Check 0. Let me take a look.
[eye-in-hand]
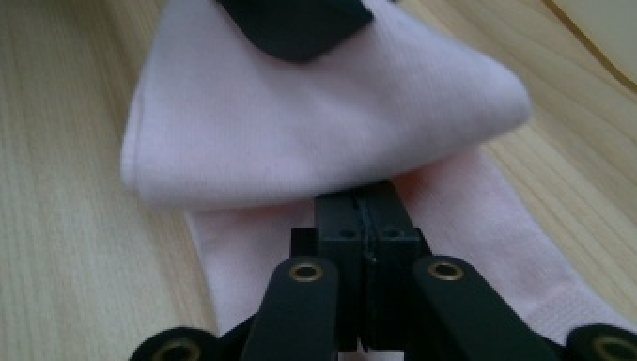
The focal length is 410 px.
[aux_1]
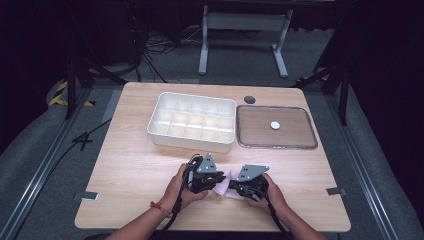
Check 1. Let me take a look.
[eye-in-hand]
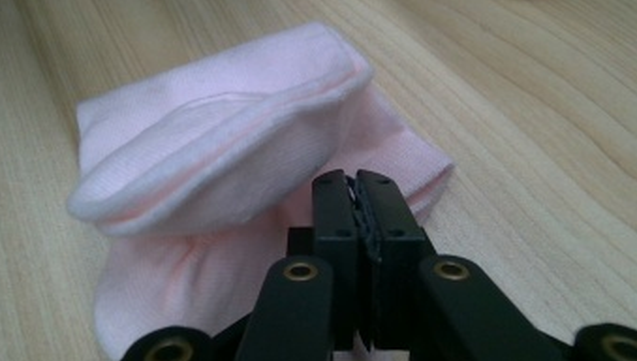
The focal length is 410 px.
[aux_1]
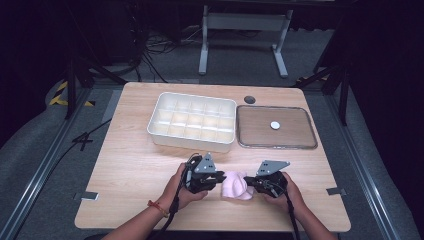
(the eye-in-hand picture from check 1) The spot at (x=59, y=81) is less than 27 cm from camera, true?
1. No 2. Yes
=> 2
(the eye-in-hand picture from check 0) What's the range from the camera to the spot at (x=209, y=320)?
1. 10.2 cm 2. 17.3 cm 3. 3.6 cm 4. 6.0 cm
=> 1
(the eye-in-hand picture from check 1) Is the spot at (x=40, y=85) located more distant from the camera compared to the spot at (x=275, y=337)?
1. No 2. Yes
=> 2
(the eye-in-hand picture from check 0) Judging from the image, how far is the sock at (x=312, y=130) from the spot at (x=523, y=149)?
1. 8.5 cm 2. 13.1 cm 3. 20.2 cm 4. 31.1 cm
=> 1
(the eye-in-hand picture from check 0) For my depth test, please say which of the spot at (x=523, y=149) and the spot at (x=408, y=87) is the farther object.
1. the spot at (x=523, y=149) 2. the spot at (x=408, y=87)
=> 1
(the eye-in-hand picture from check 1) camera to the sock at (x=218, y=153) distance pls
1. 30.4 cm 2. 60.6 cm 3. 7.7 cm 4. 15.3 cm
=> 3
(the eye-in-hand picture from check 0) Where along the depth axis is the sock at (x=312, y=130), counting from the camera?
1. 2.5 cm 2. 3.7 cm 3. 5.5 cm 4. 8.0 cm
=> 4
